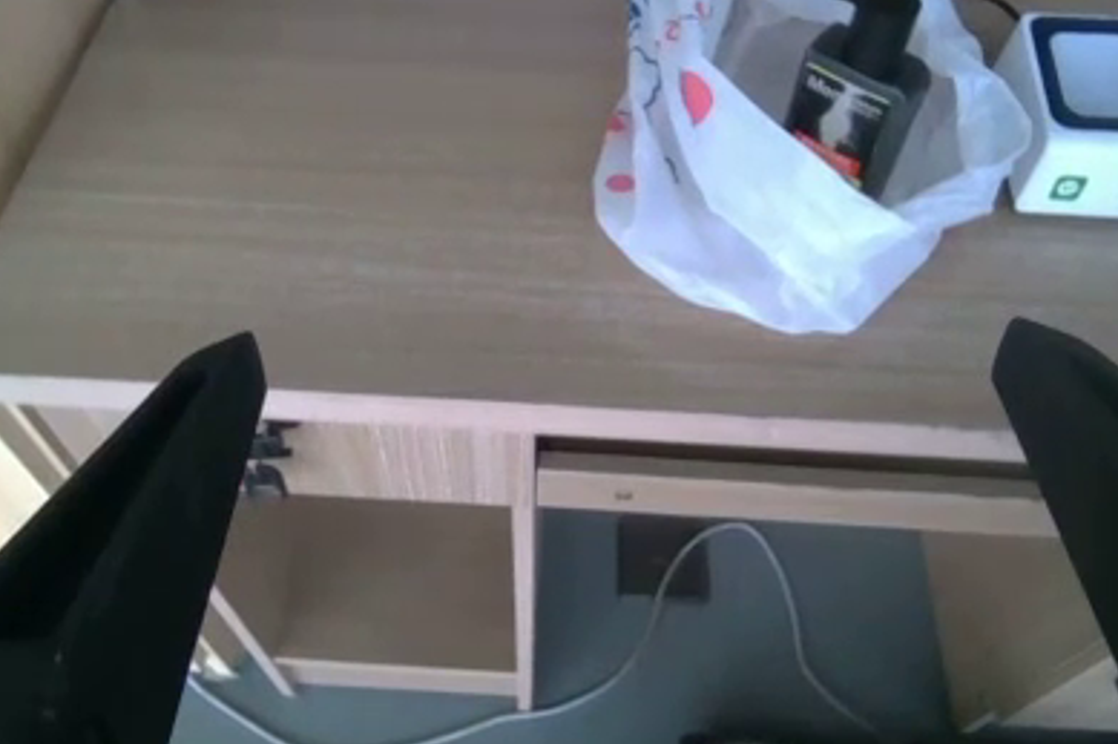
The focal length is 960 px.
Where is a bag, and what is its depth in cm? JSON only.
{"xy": [771, 182], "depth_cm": 44.9}
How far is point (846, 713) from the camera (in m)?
1.070
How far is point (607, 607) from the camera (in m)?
1.133
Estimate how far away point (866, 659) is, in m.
1.104
